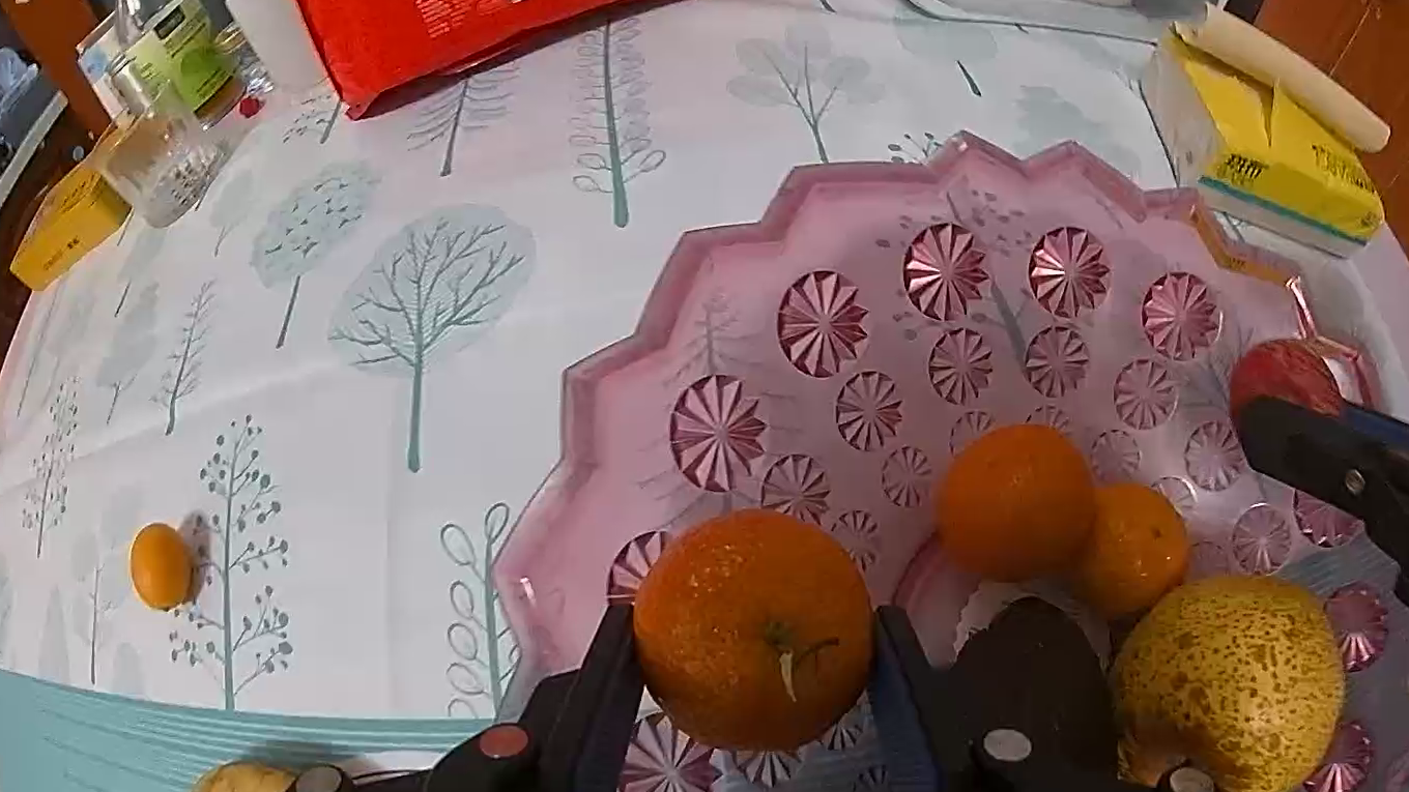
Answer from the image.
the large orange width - 0.040 metres.
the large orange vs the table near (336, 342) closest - The large orange.
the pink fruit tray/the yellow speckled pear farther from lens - The pink fruit tray.
